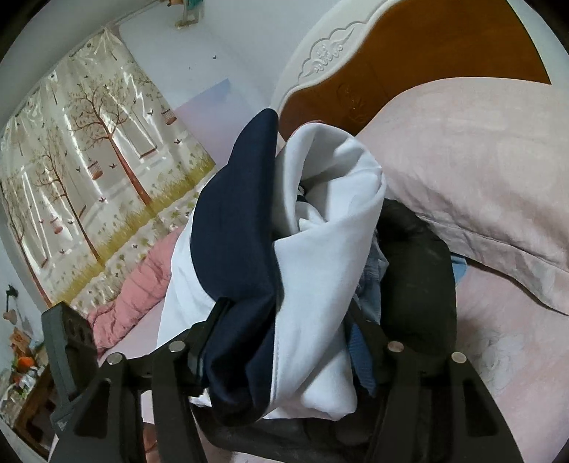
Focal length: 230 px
Distance between the surface at (152,116) and the surface at (133,285) please -> 94 centimetres
Roughly how much farther back than the surface at (242,205) is the surface at (152,116)? -> 94 centimetres
From where this photo was taken, how far away is the surface at (418,235)? -> 19 centimetres
Report the point-to-point distance between the surface at (129,143) and the surface at (244,225). -> 137 centimetres
How much deeper does the surface at (129,143) sit in the image than the surface at (345,264)? -> 92 centimetres
Is the surface at (244,225) at a shallower depth than the surface at (133,285)? Write 1 for yes and 0 for no. -> 1
Kindly provide the distance between the surface at (418,235) and the surface at (345,264). -> 14 centimetres
